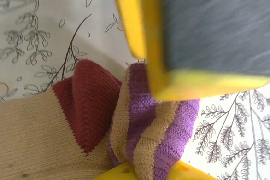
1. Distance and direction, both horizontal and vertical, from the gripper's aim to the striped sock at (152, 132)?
0.0 inches to the left; 1.0 inches up.
